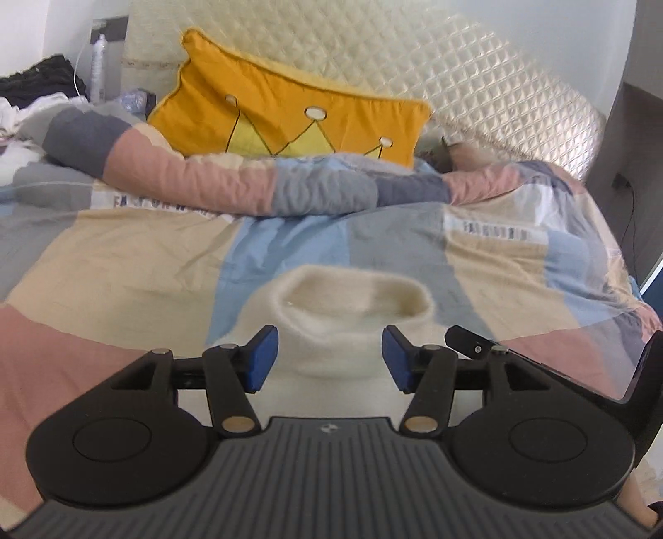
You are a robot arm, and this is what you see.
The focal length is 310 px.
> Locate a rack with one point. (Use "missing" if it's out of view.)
missing
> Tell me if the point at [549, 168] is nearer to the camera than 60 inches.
Yes.
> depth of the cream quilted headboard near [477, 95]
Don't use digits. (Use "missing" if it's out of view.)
Thirty inches.
